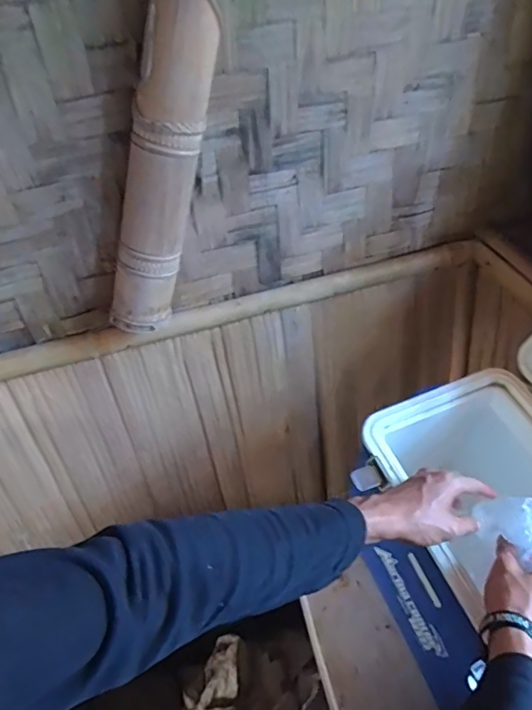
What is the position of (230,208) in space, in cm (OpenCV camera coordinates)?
(-4.9, -20.6, 68.0)

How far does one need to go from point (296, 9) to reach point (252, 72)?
3.32 inches

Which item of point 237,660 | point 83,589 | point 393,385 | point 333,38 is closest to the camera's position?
point 83,589

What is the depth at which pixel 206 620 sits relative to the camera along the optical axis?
0.400m

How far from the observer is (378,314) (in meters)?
0.853

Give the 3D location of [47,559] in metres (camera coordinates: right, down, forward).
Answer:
(-0.139, 0.130, 0.326)

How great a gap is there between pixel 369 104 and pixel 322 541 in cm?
56.1

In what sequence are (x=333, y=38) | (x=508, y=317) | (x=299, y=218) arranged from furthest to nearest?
(x=508, y=317)
(x=299, y=218)
(x=333, y=38)

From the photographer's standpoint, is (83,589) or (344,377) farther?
(344,377)

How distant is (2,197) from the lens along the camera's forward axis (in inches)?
22.82

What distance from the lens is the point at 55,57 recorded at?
0.498 meters

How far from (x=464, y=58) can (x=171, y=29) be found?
42.3cm

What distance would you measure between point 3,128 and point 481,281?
748 millimetres

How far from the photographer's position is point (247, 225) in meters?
0.704

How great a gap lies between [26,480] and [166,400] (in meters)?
0.244

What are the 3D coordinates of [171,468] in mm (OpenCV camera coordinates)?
(-163, 195, 866)

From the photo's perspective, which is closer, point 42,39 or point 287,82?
point 42,39

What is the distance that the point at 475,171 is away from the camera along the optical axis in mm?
766

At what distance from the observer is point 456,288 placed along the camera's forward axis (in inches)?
33.84

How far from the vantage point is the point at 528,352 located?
26.45 inches

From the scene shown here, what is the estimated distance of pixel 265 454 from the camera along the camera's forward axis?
0.907 meters

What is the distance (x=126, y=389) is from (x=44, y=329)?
151 mm
